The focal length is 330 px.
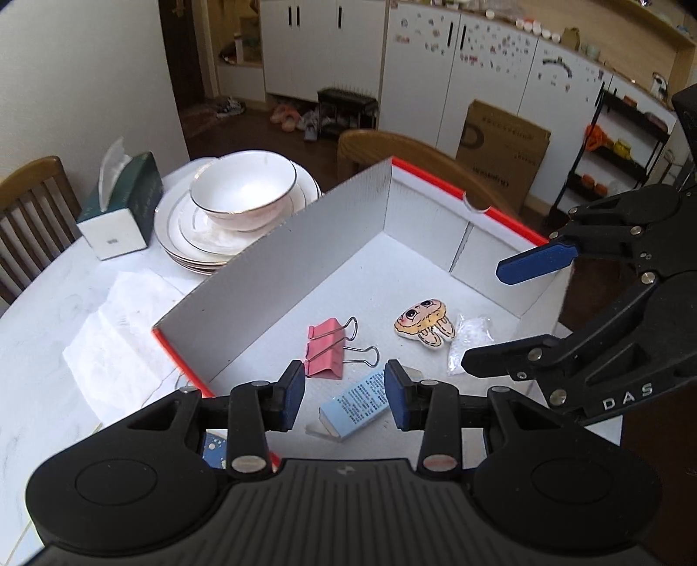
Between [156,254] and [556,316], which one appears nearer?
[556,316]

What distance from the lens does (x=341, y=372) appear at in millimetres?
286

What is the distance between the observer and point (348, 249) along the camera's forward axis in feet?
1.172

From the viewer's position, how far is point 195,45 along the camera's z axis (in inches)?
79.95

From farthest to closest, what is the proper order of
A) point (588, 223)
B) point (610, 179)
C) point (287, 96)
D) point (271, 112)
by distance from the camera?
point (271, 112) → point (287, 96) → point (610, 179) → point (588, 223)

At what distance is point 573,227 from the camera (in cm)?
15.7

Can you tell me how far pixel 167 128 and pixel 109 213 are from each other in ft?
3.067

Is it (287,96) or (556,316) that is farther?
(287,96)

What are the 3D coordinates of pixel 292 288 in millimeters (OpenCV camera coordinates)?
(-50, -1, 308)

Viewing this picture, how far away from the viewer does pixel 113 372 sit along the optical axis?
0.270 m

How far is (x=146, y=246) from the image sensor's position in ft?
1.220

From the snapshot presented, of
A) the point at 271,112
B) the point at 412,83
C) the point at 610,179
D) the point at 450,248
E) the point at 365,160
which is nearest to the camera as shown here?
the point at 450,248

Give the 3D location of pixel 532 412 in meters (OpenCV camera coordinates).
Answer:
(0.053, 0.035, 0.077)

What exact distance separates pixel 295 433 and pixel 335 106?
2069mm

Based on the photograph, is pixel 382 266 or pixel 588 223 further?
pixel 382 266

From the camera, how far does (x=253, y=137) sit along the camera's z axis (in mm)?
2056

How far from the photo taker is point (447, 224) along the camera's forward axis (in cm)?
32.4

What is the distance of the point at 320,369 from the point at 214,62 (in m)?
3.034

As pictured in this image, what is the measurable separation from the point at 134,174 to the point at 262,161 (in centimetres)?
18.9

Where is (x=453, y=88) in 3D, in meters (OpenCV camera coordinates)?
(0.584, -1.092, 1.449)

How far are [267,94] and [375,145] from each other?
222.9 cm

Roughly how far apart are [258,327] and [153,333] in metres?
0.117

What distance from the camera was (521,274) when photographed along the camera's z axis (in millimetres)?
185
